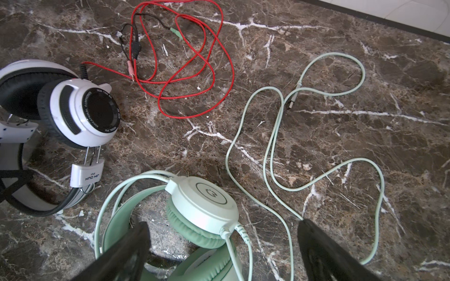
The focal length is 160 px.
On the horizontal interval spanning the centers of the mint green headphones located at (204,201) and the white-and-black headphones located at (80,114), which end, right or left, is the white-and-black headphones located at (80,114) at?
left
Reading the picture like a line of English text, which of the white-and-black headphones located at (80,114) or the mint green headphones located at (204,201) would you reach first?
the white-and-black headphones
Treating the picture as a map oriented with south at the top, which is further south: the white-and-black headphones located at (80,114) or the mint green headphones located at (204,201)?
the white-and-black headphones
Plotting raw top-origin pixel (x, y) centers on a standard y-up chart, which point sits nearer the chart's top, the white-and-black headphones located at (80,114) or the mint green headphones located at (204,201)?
the mint green headphones
